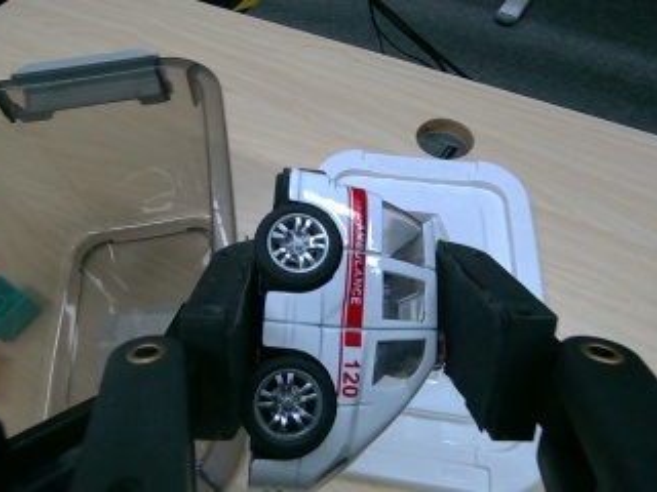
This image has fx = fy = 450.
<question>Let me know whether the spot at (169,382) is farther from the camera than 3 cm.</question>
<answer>Yes</answer>
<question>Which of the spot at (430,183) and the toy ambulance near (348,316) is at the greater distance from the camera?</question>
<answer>The spot at (430,183)</answer>
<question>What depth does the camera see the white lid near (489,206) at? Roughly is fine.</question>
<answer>35 cm</answer>
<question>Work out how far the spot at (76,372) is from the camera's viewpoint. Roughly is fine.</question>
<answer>29 cm</answer>
